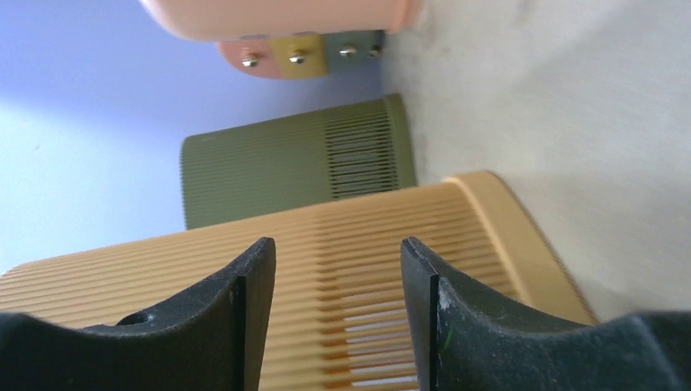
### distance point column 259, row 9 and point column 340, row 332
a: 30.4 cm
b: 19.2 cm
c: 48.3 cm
a

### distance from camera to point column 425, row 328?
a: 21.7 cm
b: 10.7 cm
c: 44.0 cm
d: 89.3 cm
b

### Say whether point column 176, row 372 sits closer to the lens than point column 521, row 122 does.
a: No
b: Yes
b

